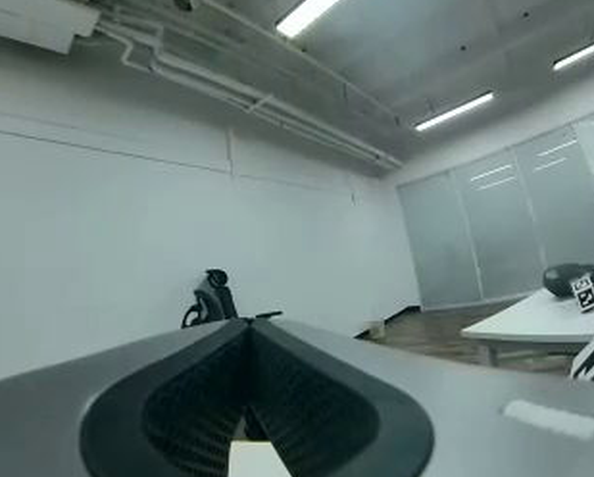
> As seen in the photo, which lies farther from the camera: the spot at pixel (445,89) or the spot at pixel (108,235)? Reply in plain English.
The spot at pixel (445,89) is more distant.
> What distance is the spot at pixel (439,164) from the camera at? Reply in plain English.
I'd estimate 39.3 feet.
> The spot at pixel (352,160) or the spot at pixel (198,52): which one is nearer the camera? Reply in plain English.
the spot at pixel (198,52)
> How far is the spot at pixel (35,149) to the spot at pixel (445,89)? Reply in plain English.
Looks like 43.2 feet.
> What's the depth of the spot at pixel (35,149) in this frame? Reply in plain English.
Roughly 12.0 feet from the viewpoint.
> Measure the spot at pixel (352,160) to the spot at pixel (156,237), straight line. Reply in plain English.
Looks like 29.0 feet.
> What's the z-distance of the spot at pixel (156,237) from the camera? Reply in plain English.
I'd say 17.1 feet.
